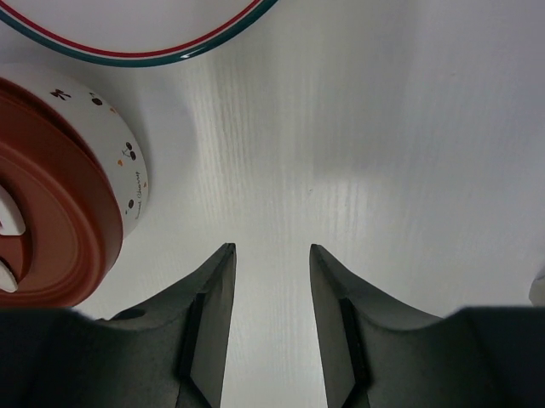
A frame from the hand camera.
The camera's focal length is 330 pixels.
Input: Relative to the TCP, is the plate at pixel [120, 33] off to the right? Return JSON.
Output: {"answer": false}
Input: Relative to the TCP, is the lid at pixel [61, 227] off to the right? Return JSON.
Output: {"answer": false}
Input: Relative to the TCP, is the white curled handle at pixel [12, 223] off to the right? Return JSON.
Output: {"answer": false}
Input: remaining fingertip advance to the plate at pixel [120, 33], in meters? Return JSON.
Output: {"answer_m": 0.075}
